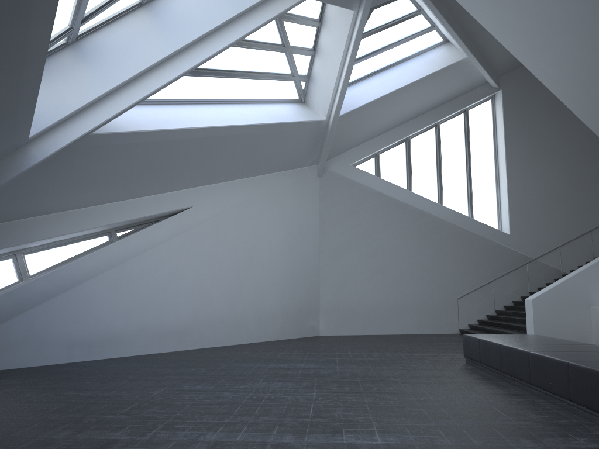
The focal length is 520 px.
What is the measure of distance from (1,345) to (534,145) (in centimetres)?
1941

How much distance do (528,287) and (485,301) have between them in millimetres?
1914

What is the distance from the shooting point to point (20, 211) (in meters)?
10.0

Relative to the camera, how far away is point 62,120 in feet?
29.9

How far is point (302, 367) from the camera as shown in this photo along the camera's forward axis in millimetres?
9686

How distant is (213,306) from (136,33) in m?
7.08

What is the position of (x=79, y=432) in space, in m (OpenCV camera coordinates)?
(-2.11, 2.00, 4.98)

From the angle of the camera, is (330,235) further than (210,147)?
Yes

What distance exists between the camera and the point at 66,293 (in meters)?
10.4

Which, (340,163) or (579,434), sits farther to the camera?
(340,163)

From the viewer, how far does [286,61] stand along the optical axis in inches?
589

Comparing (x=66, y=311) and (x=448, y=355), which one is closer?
(x=66, y=311)

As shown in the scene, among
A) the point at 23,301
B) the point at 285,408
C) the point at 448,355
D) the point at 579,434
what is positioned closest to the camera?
the point at 579,434

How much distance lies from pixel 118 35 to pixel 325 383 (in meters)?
7.15

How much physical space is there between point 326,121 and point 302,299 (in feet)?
19.3

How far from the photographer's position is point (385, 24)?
650 inches

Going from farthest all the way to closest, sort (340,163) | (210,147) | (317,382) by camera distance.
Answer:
(340,163)
(210,147)
(317,382)

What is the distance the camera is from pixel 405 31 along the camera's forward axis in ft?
57.0

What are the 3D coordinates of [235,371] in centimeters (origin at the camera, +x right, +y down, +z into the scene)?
(-113, 259, 913)

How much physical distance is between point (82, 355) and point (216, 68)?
738cm

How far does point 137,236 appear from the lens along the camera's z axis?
1201 cm

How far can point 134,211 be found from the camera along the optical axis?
12.2 meters

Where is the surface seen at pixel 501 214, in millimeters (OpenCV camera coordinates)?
(7988, -383, 20562)
